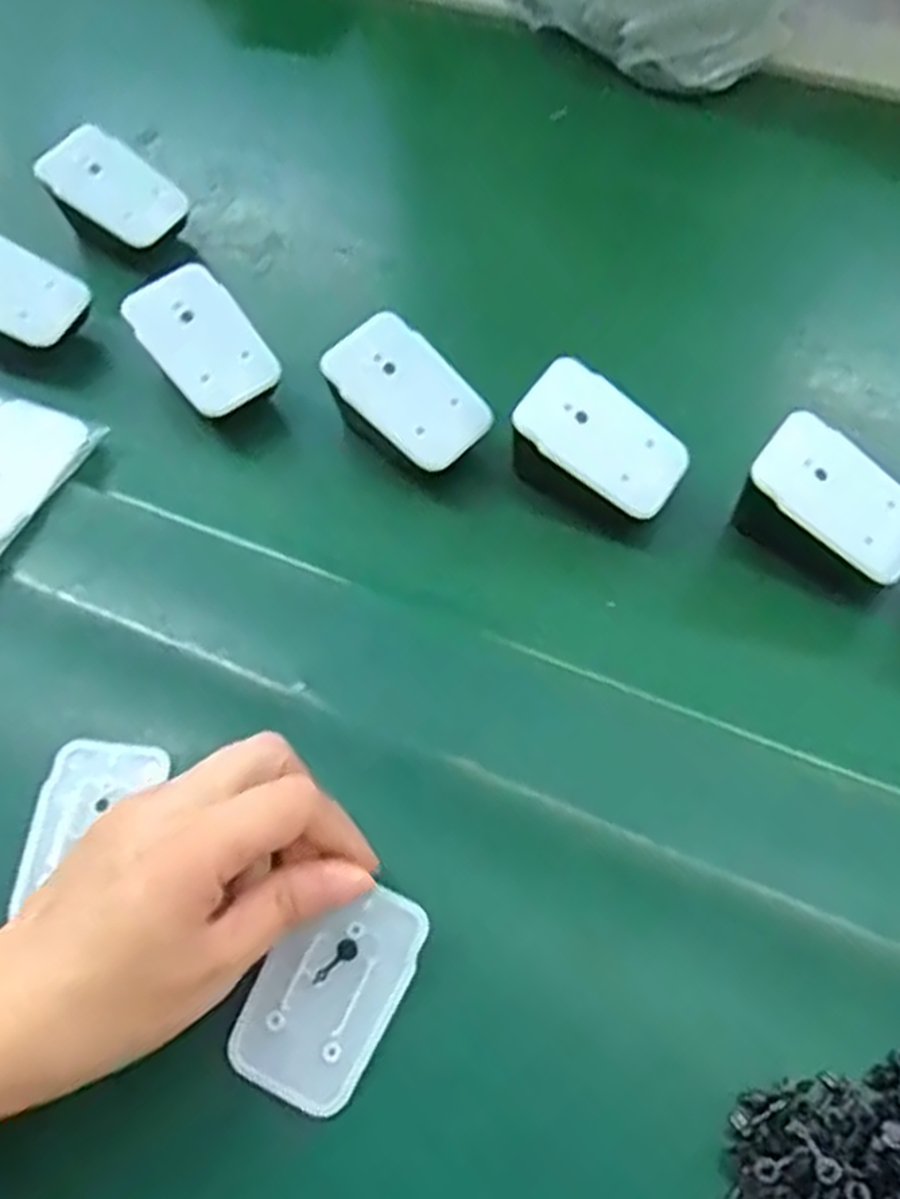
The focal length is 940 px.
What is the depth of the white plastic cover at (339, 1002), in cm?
30.7
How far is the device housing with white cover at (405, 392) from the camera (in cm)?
40.0
